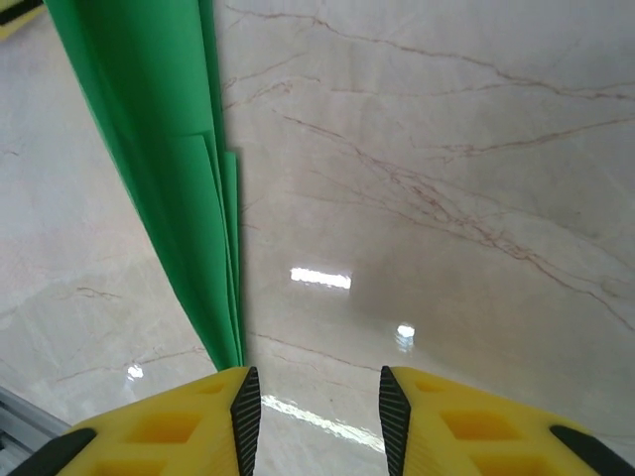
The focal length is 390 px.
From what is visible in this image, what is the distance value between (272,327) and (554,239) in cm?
8.3

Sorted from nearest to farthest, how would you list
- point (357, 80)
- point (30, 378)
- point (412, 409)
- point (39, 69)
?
1. point (412, 409)
2. point (357, 80)
3. point (39, 69)
4. point (30, 378)

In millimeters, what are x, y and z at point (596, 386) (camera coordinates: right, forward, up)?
(62, 84, -32)

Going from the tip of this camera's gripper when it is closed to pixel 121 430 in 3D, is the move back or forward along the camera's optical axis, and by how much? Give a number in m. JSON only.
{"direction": "back", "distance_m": 0.030}

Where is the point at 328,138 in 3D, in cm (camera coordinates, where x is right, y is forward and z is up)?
(0.4, 9.9, 2.6)

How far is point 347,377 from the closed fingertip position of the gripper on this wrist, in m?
0.027

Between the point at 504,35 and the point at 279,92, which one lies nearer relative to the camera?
the point at 504,35

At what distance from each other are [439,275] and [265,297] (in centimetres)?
5.5

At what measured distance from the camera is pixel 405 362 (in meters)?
0.106

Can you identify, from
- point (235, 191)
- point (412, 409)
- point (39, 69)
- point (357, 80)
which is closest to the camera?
point (412, 409)

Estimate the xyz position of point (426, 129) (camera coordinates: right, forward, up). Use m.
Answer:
(0.026, 0.087, 0.025)

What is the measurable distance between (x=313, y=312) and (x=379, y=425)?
39 millimetres

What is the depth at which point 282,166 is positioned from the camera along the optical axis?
4.27 inches

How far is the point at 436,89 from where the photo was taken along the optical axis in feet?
0.277

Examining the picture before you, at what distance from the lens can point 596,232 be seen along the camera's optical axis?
7.7cm

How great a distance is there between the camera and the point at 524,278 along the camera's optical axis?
0.086 m

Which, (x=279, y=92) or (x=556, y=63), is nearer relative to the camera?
(x=556, y=63)

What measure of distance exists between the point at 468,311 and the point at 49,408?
0.840 feet

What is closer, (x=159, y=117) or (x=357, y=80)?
(x=357, y=80)

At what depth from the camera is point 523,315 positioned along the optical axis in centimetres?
8.8

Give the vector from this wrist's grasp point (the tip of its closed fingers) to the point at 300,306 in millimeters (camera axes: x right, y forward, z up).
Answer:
(-5, 26, 15)

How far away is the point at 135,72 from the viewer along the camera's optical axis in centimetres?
12.2

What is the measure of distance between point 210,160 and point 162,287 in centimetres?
5.9

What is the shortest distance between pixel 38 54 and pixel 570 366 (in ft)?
0.656

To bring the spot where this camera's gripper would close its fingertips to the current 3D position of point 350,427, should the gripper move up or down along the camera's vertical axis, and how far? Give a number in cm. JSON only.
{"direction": "down", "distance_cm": 2.4}

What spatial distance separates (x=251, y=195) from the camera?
11.6cm

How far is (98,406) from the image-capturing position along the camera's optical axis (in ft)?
0.662
